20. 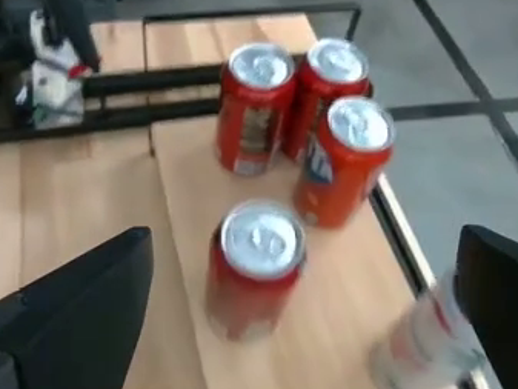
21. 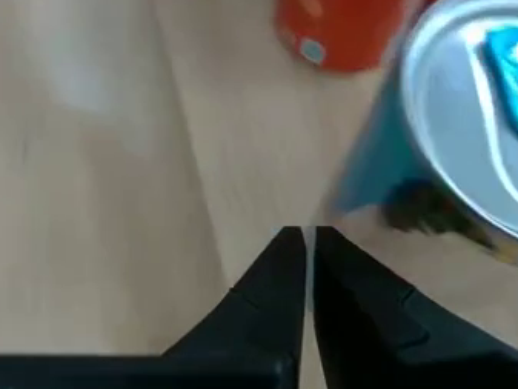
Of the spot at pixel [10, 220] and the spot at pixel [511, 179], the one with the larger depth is the spot at pixel [10, 220].
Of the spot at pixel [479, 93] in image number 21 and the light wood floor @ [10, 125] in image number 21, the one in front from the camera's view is the spot at pixel [479, 93] in image number 21.
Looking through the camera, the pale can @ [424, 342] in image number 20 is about 0.32 m away.
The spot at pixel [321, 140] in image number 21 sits 0.22 m from the camera.
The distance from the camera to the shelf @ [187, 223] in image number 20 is 0.46 m.
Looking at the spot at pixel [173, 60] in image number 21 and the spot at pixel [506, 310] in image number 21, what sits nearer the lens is the spot at pixel [506, 310] in image number 21.
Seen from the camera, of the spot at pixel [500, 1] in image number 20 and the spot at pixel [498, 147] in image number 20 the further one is the spot at pixel [500, 1] in image number 20.
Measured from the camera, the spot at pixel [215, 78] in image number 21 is 0.23 m away.
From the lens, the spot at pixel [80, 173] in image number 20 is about 0.53 m away.
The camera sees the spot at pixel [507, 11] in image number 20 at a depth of 2.27 m.
